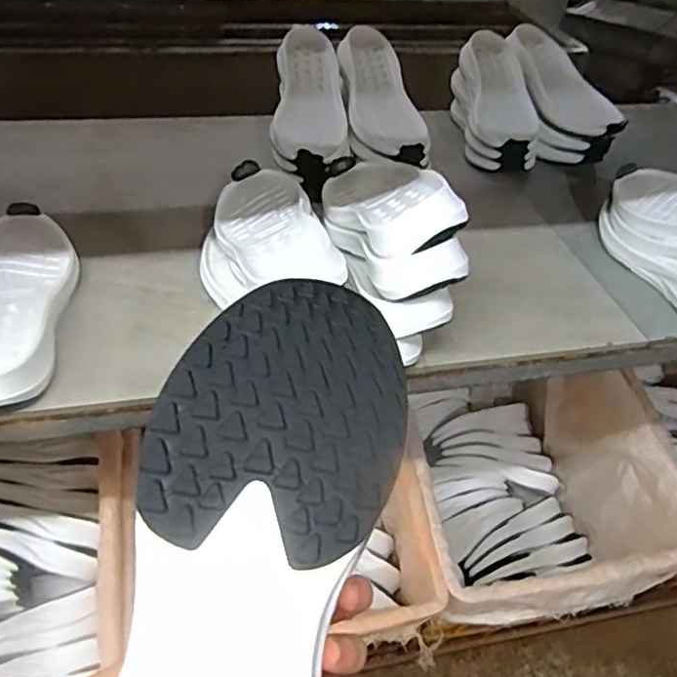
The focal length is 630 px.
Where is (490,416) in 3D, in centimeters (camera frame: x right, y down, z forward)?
(34.7, 17.8, 143.6)

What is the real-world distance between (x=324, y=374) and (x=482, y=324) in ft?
1.431

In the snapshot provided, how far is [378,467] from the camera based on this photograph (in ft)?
0.888

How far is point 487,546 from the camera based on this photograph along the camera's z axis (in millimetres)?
1284

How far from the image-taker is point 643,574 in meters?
1.011

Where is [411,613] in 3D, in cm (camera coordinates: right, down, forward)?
(10.5, 39.8, 90.1)

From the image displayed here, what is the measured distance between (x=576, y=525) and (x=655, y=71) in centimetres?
172.6

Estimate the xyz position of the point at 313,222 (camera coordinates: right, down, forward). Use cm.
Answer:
(-2.5, -11.6, 63.7)

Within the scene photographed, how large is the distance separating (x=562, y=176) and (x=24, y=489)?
977mm

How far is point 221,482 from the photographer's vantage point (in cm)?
26.4

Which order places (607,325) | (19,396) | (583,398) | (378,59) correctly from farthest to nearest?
(583,398) → (378,59) → (607,325) → (19,396)

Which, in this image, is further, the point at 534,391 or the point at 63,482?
the point at 534,391

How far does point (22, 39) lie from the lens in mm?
1754

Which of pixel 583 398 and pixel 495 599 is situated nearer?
pixel 495 599

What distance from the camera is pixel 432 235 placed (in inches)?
21.10

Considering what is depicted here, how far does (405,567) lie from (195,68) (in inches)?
53.33

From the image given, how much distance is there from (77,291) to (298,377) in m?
0.493

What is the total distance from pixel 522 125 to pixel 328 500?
2.751ft

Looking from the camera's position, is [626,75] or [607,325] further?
[626,75]

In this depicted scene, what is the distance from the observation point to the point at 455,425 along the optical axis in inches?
55.78

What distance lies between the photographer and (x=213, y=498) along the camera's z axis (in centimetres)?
26.2

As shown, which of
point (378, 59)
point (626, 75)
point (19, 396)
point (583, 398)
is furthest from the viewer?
point (626, 75)

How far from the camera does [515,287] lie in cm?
75.8
